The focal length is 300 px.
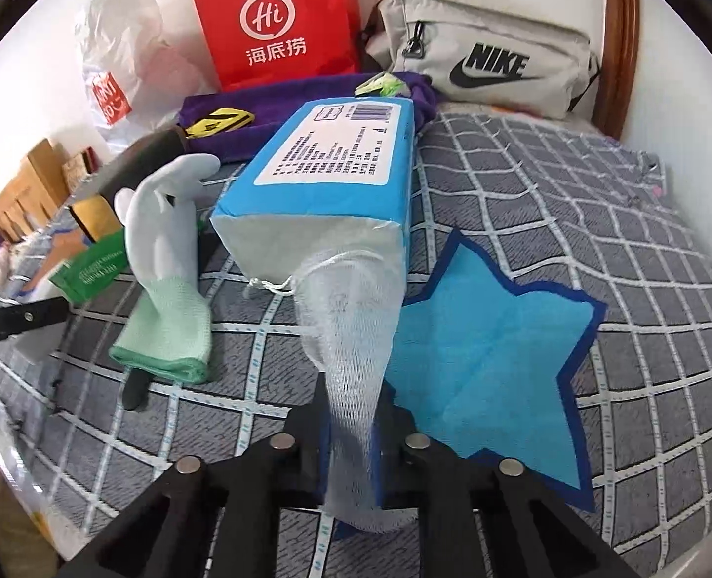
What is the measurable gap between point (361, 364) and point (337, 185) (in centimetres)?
7.5

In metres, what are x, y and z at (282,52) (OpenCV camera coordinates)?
(-0.106, -0.354, 0.340)

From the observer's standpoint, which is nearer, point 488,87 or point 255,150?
point 255,150

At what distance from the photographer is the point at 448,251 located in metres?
0.170

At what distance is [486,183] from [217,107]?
42.0cm

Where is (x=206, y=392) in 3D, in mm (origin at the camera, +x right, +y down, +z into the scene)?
(-72, 49, 128)

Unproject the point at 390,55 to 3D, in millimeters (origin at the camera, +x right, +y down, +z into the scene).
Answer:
(52, -343, 348)

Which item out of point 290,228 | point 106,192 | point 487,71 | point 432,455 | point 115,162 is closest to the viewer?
point 432,455

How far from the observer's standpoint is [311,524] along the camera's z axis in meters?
0.089

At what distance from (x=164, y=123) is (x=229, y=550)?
21.71 inches

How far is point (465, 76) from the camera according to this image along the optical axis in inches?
12.66

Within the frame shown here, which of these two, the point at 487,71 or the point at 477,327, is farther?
the point at 487,71

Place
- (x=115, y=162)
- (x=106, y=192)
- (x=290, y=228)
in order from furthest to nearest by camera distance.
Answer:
1. (x=115, y=162)
2. (x=106, y=192)
3. (x=290, y=228)

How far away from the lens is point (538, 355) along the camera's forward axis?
12.0 cm

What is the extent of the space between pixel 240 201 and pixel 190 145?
0.206m

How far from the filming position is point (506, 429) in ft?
0.341

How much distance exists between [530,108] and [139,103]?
0.592 m

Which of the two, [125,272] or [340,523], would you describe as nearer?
[340,523]

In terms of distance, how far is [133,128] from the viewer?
1.174 ft

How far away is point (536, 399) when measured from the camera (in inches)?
4.29

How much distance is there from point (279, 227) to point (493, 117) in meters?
0.334

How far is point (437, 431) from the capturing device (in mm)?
109

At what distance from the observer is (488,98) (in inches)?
13.41
